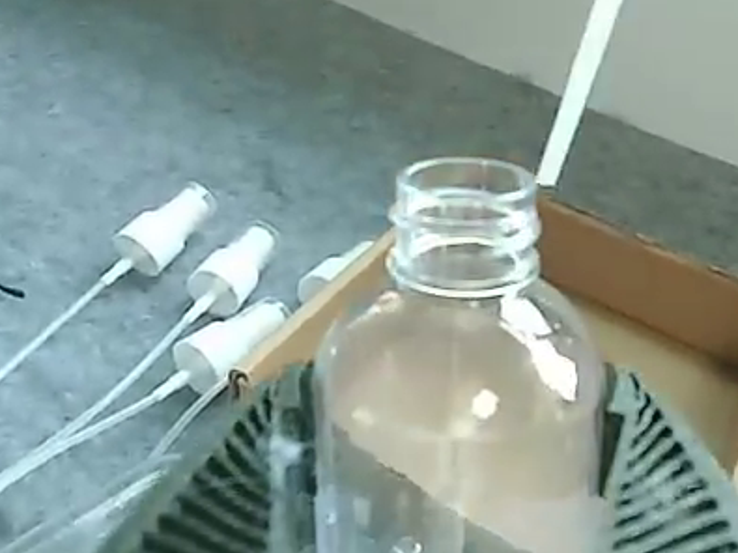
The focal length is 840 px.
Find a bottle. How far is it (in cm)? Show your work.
Pixel: (462, 512)
Edges: (318, 417), (598, 417)
Span in pixels = 598 - 318 = 280 px
Actual span: about 3.6 cm
Depth = focal length * actual span / span in pixels = 840 * 3.6 / 280 = 10.8 cm
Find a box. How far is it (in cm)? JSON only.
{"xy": [709, 339], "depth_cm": 35.4}
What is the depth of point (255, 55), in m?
0.508
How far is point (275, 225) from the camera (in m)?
0.386
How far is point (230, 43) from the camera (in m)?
0.515
